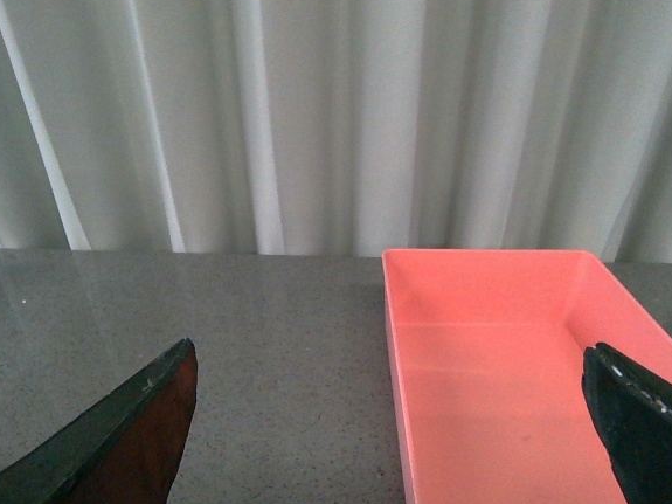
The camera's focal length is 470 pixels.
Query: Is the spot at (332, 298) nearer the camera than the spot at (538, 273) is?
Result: No.
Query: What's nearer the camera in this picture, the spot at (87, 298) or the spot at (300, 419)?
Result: The spot at (300, 419).
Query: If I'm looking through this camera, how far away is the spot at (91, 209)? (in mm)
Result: 718 mm.
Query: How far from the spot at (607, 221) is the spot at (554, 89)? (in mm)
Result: 207 mm.
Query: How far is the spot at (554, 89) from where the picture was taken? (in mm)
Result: 587 mm.
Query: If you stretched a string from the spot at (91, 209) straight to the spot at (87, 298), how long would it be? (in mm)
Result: 161 mm.
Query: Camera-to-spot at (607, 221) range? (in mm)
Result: 653 mm.
